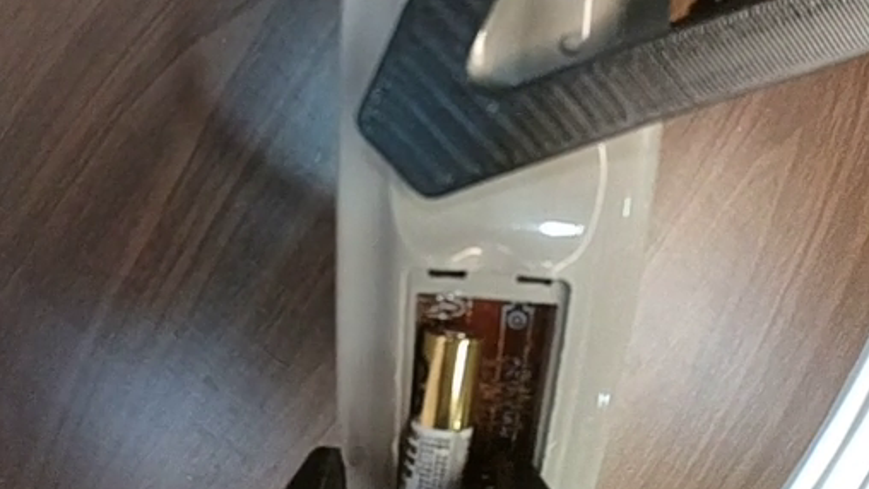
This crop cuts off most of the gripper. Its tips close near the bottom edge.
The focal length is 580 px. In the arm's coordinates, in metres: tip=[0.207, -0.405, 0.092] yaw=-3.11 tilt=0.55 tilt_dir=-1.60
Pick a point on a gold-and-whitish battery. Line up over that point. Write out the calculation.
Gold-and-whitish battery: pixel (440, 431)
Where the gripper would land: (418, 474)
Offset right in the image ~ 0.003 m
Offset up in the image ~ 0.012 m
Image right, in the arm's axes = (cos(yaw), sin(yaw)) = (cos(-3.11), sin(-3.11)) = (-1.000, -0.032)
Image up, in the arm's axes = (-sin(yaw), cos(yaw)) = (0.032, -1.000)
Move = offset right * image right + offset up * image up = 0.003 * (-1.000, -0.032) + 0.012 * (0.032, -1.000) = (-0.003, -0.012) m
New position = tip + move = (0.207, -0.405) + (-0.003, -0.012) = (0.204, -0.417) m
Length of the move = sqrt((-0.003)**2 + (-0.012)**2) = 0.012 m
Lined up before moving (within 0.02 m)? 0.012 < 0.02, so yes
